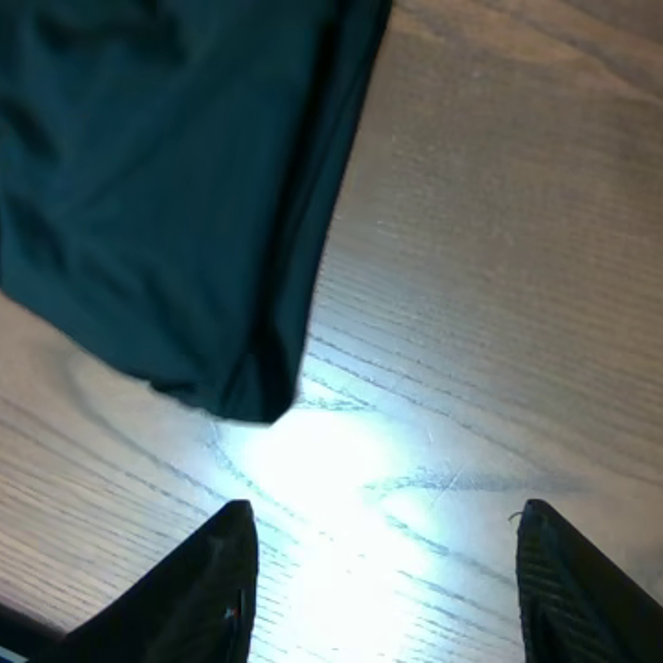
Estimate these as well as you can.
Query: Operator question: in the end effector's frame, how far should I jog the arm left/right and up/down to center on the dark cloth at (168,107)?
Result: 11.4 centimetres to the left and 4.8 centimetres up.
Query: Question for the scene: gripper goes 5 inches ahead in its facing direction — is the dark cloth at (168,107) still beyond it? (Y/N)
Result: Y.
